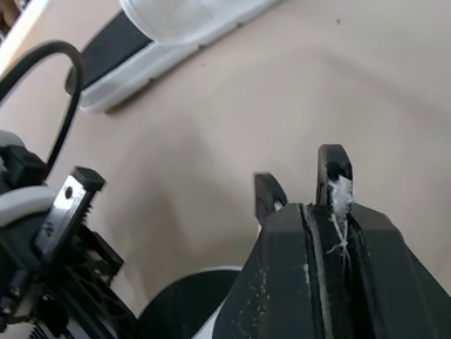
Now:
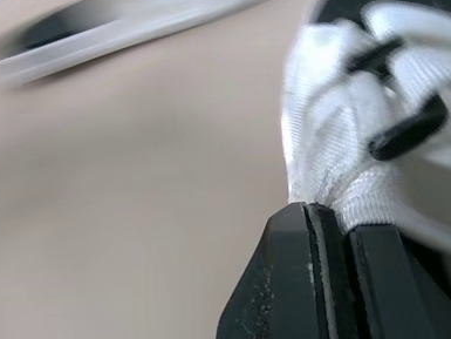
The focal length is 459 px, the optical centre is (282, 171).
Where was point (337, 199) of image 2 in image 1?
moved
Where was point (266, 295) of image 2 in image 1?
on the gripper
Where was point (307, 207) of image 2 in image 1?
on the gripper
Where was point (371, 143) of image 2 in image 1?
moved
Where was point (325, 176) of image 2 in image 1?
moved
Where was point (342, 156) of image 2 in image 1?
moved
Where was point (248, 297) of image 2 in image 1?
on the gripper
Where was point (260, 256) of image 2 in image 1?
on the gripper
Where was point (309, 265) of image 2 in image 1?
on the gripper
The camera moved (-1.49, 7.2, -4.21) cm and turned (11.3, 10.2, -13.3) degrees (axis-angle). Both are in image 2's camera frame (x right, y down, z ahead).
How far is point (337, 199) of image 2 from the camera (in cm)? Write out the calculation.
Same point in image 1: it moved, so can't triangulate
Estimated depth ≈ 8.1 cm
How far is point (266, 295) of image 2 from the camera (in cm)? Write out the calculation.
Same point in image 1: it moves with the camera, so can't triangulate
Estimated depth ≈ 6.5 cm
